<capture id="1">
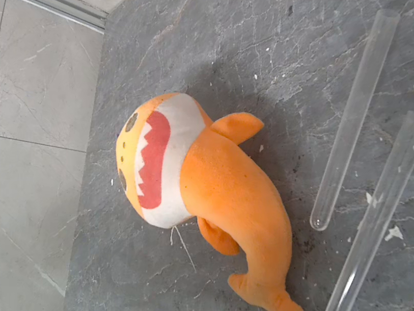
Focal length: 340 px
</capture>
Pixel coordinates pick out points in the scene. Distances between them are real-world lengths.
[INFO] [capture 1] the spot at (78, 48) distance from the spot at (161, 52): 328 millimeters
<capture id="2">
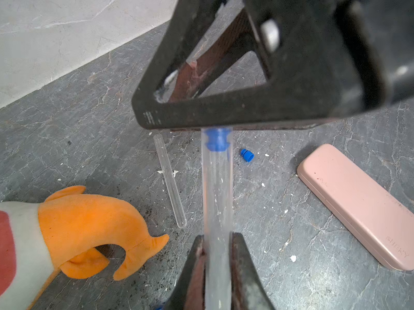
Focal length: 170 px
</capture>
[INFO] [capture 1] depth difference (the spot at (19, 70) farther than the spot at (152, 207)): 373 millimeters
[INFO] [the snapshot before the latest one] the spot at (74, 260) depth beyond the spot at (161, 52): 158 millimeters
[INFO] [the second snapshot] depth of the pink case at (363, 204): 221 millimeters
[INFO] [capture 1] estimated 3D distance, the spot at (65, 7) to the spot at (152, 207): 574 millimeters
